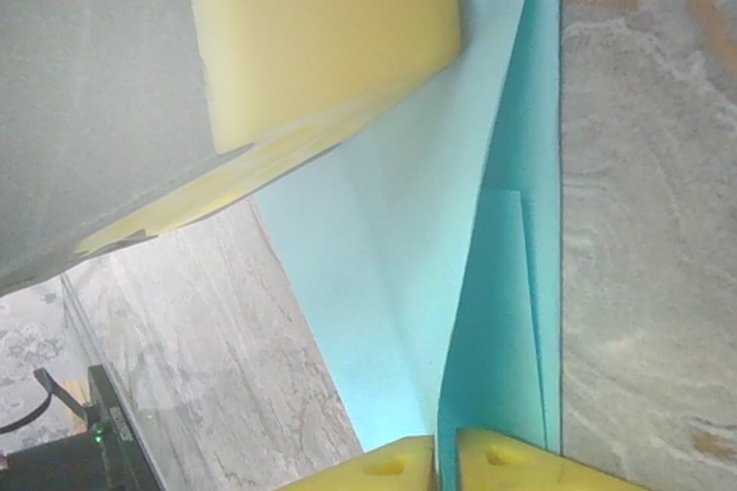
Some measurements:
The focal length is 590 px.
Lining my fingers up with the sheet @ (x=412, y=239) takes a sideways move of 0.6cm to the left.
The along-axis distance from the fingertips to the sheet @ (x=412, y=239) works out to 2.5cm.
